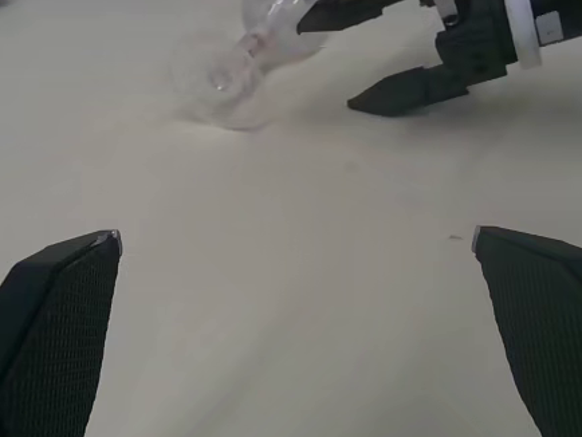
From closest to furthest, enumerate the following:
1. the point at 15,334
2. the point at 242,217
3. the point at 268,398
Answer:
the point at 15,334, the point at 268,398, the point at 242,217

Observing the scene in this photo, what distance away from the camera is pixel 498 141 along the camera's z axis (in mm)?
317

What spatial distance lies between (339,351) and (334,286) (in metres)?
0.035

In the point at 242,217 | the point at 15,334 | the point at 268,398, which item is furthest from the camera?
the point at 242,217

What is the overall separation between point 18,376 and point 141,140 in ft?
0.999

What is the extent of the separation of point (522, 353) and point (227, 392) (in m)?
0.146

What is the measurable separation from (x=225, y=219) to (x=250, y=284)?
0.163 ft

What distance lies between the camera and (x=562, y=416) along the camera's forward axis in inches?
3.11

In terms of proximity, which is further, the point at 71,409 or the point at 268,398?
the point at 268,398

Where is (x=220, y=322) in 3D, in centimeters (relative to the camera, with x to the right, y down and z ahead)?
(-3.1, 4.6, 23.9)

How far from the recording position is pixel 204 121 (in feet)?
1.174

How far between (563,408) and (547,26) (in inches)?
9.66

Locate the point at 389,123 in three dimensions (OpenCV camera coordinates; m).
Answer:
(0.062, -0.060, 0.340)

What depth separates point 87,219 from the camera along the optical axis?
0.973 feet

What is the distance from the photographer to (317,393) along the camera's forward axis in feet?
0.692

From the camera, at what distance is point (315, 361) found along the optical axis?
8.73 inches

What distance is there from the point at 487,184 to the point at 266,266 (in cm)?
12.7

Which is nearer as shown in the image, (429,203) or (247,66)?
(429,203)

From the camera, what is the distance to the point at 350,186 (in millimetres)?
300

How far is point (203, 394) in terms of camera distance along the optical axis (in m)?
0.214

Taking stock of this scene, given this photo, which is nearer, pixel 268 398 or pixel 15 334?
pixel 15 334

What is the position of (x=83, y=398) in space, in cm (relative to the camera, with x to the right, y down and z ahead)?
(-3.2, 2.8, 8.1)

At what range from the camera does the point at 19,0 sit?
0.584m
